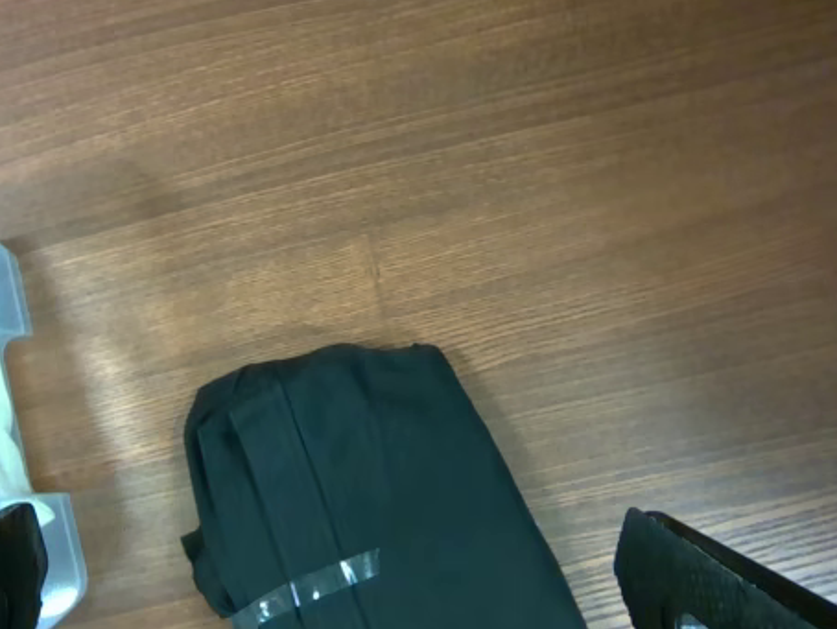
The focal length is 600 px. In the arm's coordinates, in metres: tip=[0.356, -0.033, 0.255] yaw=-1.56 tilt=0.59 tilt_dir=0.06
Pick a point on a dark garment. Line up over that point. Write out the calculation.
Dark garment: pixel (347, 465)
Where the gripper would land: (361, 451)
Offset right in the picture ≈ -0.008 m
Offset up in the picture ≈ -0.007 m
Picture right, in the arm's axes = (cos(yaw), sin(yaw)) = (cos(-1.56), sin(-1.56)) = (0.011, -1.000)
Picture up, in the arm's axes = (-sin(yaw), cos(yaw)) = (1.000, 0.011)
Move = offset right × picture right + offset up × picture up = -0.008 × (0.011, -1.000) + (-0.007) × (1.000, 0.011) = (-0.007, 0.008) m
Goal = tip + move = (0.356, -0.033) + (-0.007, 0.008) = (0.349, -0.025) m
Length of the move = √((-0.007)² + 0.008²) = 0.011 m
Lined up to begin with (within 0.02 m)? 0.011 < 0.02, so yes
